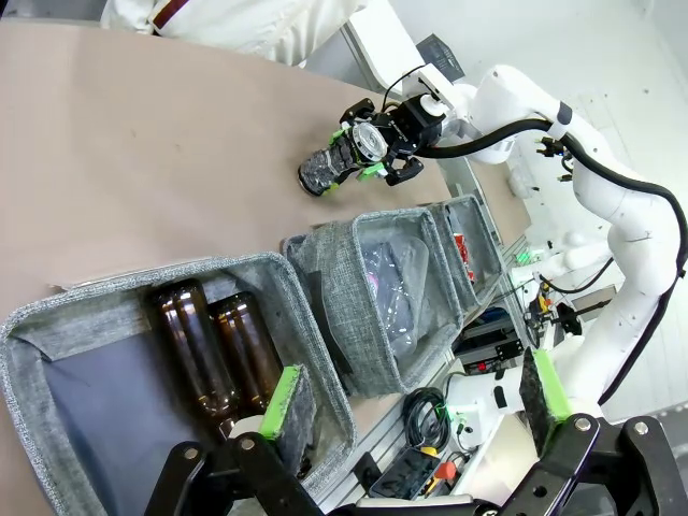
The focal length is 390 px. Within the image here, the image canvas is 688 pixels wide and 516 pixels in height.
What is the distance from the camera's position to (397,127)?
1.823 ft

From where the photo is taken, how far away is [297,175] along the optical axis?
56.4 centimetres

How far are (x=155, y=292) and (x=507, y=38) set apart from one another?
335.5 centimetres

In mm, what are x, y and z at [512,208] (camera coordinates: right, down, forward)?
(1006, -333, 2169)

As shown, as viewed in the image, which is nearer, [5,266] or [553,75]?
[5,266]

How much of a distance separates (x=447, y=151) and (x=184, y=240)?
419 millimetres

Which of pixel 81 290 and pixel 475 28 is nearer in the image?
pixel 81 290

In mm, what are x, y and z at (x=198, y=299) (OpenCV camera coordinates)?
(-120, 29, 306)

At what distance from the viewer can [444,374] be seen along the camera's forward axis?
0.978 m

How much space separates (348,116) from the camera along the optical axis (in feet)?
1.732

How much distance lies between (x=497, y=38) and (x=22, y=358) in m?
3.479

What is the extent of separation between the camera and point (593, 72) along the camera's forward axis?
236.9 centimetres

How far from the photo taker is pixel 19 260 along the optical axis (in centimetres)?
24.1

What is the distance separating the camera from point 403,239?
670 millimetres

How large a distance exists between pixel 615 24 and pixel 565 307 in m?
2.295

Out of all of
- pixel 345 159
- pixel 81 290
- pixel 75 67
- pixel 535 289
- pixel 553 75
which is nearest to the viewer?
pixel 81 290

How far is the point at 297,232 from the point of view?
0.522 meters

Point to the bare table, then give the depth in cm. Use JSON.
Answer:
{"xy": [139, 140], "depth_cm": 36.8}
